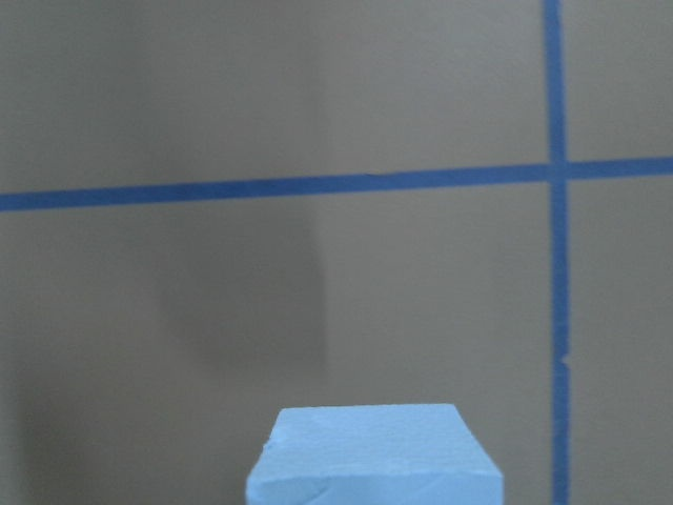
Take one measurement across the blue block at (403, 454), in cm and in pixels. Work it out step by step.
Physical size ≈ 6.1 cm
Edges: (262, 454), (486, 454)
Size in pixels = 486 − 262 = 224 px
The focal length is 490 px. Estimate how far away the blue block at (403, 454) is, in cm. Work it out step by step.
Distance from the camera = focal length × physical size ÷ size in pixels = 490 × 6.1 ÷ 224 = 13.3 cm
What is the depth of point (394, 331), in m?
0.271
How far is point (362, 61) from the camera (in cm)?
26.4
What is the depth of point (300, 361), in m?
0.273
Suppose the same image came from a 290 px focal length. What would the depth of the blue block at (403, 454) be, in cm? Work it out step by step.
Distance from the camera = focal length × physical size ÷ size in pixels = 290 × 6.1 ÷ 224 = 7.9 cm
